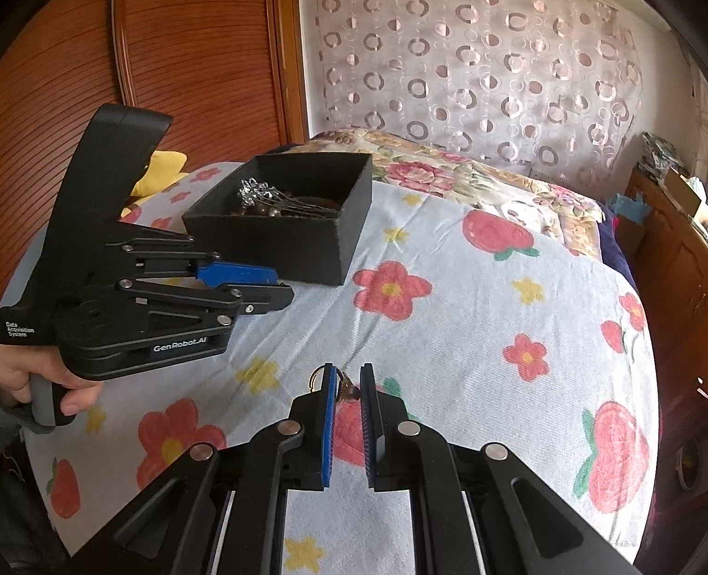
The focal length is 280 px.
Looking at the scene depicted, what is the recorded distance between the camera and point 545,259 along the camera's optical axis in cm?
22.3

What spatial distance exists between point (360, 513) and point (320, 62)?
7.819 ft

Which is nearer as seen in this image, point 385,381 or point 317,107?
point 385,381

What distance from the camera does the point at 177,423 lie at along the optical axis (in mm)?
129

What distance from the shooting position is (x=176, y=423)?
129mm

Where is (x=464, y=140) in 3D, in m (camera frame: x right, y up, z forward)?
(0.750, 1.007, 1.644)

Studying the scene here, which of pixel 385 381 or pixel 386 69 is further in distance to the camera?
pixel 386 69

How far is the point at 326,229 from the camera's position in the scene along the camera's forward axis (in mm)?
165

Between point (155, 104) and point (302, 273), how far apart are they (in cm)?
91.4

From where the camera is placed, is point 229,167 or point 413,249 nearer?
point 413,249

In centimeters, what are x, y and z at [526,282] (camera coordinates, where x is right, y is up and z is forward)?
(14.2, 0.6, 20.3)

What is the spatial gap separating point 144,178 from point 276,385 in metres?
0.70

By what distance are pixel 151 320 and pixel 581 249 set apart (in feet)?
3.23

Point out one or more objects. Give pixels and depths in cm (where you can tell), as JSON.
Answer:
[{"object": "gold ring", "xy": [316, 377]}, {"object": "yellow cushion", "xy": [163, 170], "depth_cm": 55.5}, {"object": "box", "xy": [281, 250], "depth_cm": 18.4}]

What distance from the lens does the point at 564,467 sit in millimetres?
101

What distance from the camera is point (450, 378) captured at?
0.15 m

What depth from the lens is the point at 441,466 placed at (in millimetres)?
59

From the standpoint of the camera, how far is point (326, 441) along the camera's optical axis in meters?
0.07
